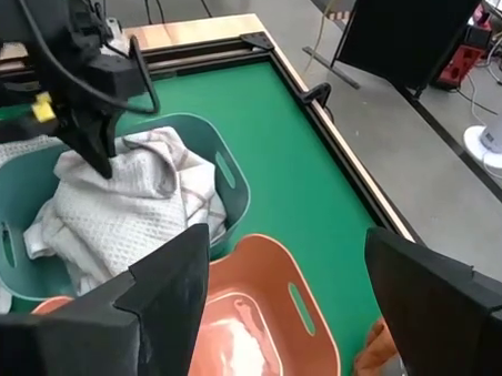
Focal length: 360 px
Aligning the TCP with the towel located at 108,220 requires a shift to the left.
The camera sees the towel located at 108,220 at a depth of 41.6 cm.
